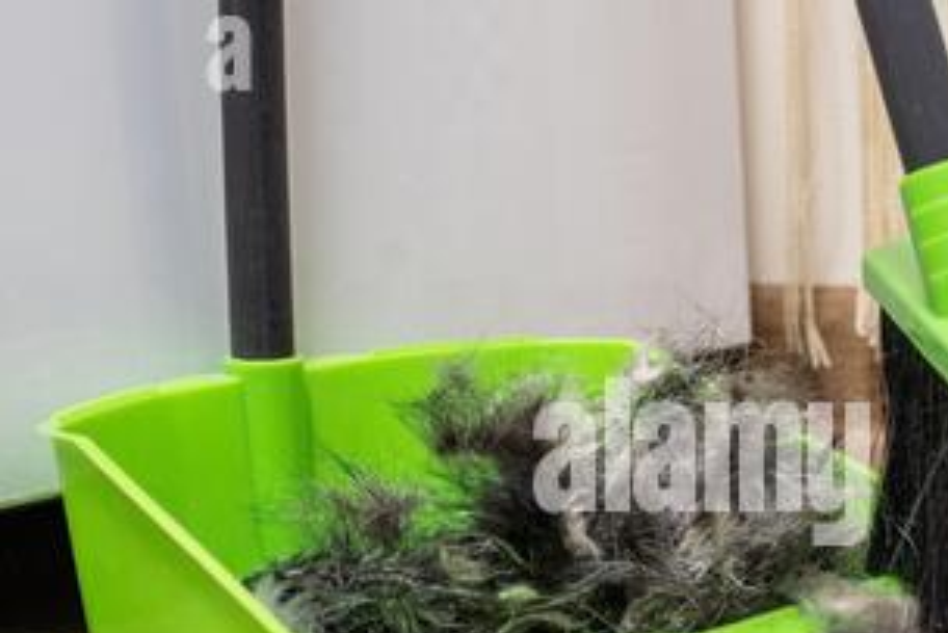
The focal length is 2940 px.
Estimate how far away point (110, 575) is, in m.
0.96
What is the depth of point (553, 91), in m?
1.18
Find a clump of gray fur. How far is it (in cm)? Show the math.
Position in the image: (525, 553)
Endpoints: (251, 584), (818, 516)
Span in the image = sqrt((818 - 251)^2 + (584 - 516)^2) = 571 px
Real span ≈ 19.3 cm
Distance from the camera = focal length * real span / span in the image = 2940 * 19.3 / 571 = 99.4 cm
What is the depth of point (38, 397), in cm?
102.1
